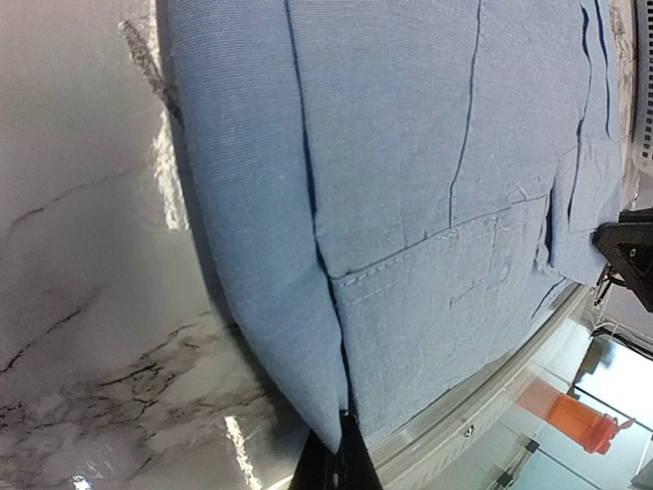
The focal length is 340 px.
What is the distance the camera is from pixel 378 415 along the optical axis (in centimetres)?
10.5

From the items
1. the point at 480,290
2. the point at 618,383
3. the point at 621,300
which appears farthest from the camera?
the point at 618,383

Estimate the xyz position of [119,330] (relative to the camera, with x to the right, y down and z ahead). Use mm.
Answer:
(-41, 15, 57)

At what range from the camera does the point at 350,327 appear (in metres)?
0.083

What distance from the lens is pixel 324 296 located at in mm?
77

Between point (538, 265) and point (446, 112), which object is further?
point (538, 265)

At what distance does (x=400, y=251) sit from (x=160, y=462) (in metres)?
0.085

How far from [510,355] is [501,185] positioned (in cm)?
15.8

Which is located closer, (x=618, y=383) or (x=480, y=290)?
(x=480, y=290)

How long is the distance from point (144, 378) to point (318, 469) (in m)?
0.042

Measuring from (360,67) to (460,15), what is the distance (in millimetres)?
40

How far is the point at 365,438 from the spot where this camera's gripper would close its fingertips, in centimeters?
1.9

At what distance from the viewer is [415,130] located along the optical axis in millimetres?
77

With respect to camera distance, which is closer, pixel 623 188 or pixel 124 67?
pixel 124 67

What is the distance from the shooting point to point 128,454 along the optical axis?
0.065 meters

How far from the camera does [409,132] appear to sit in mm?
76

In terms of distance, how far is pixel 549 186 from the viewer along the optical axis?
4.96 inches

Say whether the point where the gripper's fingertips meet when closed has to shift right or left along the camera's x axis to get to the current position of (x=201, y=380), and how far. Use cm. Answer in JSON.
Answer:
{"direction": "left", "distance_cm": 3.1}

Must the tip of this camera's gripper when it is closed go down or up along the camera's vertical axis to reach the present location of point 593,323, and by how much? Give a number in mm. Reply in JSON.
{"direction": "down", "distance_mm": 79}

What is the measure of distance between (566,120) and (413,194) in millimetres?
104

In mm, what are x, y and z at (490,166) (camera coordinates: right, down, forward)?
(49, -27, 98)

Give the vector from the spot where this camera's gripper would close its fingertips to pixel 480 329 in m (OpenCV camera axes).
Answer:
(0.059, -0.022, 0.036)

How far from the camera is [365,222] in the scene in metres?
0.076

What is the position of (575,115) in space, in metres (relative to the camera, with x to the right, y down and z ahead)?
(0.116, -0.065, 0.127)

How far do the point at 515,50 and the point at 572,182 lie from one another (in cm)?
8.5

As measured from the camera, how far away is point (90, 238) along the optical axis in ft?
0.161

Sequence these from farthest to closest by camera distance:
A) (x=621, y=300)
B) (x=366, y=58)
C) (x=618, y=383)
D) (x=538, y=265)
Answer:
1. (x=618, y=383)
2. (x=621, y=300)
3. (x=538, y=265)
4. (x=366, y=58)
